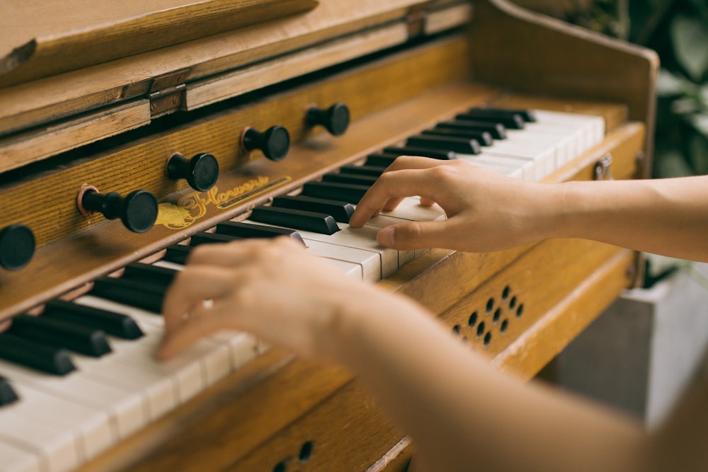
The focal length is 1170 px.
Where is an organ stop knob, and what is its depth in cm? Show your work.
Pixel: (122, 207)
Opposite edges: (78, 198), (156, 215)
Apparent span = √((156 − 78)² + (215 − 198)²) = 80 px
Actual span ≈ 6.5 cm
Distance from the camera = focal length × actual span / apparent span = 1170 × 6.5 / 80 = 95.1 cm
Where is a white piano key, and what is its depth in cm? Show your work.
Pixel: (178, 368)
Opposite edges: (79, 298), (218, 379)
Apparent span = √((218 − 79)² + (379 − 298)²) = 161 px
Actual span ≈ 11.1 cm
Distance from the camera = focal length × actual span / apparent span = 1170 × 11.1 / 161 = 80.7 cm
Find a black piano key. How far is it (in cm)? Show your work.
Pixel: (60, 335)
Opposite edges: (12, 323), (110, 346)
Apparent span = √((110 − 12)² + (346 − 323)²) = 101 px
Actual span ≈ 7.1 cm
Distance from the camera = focal length × actual span / apparent span = 1170 × 7.1 / 101 = 82.2 cm
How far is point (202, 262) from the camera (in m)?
0.815
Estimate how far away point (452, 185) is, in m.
0.971
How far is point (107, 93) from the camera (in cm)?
96.6
